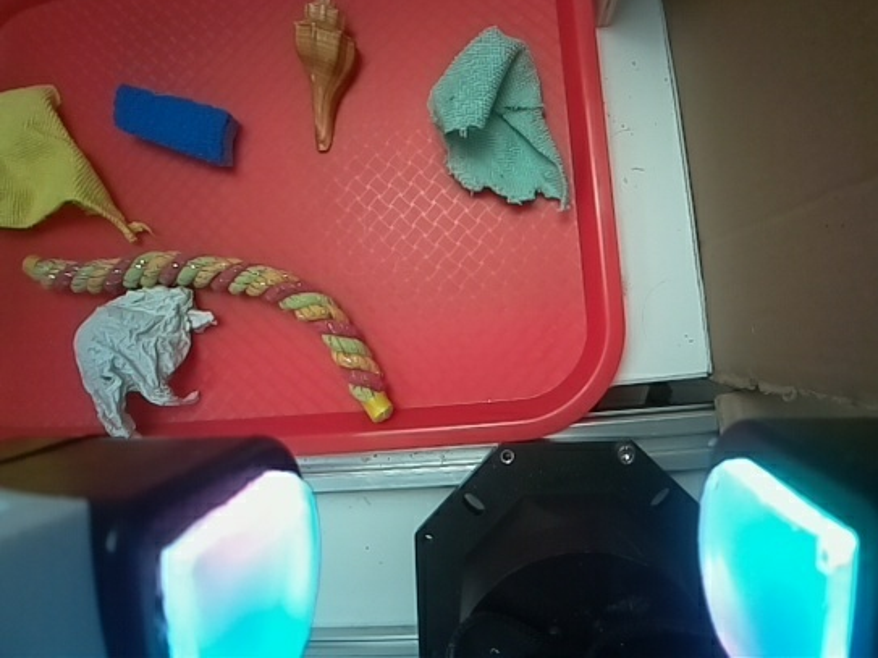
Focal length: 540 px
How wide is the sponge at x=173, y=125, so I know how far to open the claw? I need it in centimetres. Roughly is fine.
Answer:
3
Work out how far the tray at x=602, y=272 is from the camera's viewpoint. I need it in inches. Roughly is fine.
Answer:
12
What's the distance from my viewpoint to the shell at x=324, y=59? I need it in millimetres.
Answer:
297
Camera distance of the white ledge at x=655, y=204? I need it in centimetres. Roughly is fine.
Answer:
31
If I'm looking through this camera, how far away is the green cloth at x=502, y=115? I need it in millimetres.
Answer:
298
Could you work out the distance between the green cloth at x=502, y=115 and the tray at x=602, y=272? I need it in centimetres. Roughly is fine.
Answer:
10
